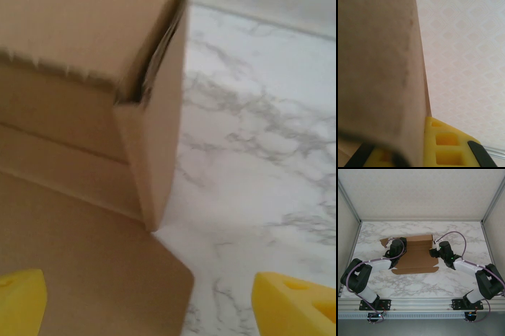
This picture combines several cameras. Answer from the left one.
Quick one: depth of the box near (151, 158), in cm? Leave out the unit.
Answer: 11.5
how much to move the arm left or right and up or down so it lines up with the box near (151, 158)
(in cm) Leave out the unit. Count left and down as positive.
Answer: (-0.1, -3.0)
